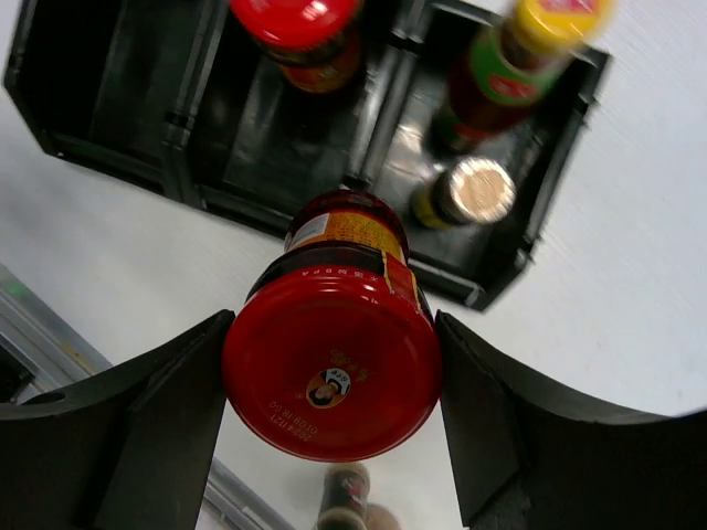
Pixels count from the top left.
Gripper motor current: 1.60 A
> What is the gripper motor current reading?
The gripper motor current is 1.60 A.
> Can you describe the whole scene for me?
A gripper with dark fingers holds a red-lidded jar over a white surface. Behind it is a black tray with compartments, containing another red-lidded jar, a bottle with a yellow cap and a small container with a pale top. Another small container stands near the bottom of the view.
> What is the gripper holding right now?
The gripper is holding a jar with a red lid.
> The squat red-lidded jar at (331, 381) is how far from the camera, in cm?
12 cm
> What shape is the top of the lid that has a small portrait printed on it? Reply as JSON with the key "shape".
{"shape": "round"}
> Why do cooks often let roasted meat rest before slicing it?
Resting helps the meat hold on to more of its juices when it is cut.
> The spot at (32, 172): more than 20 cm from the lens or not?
yes
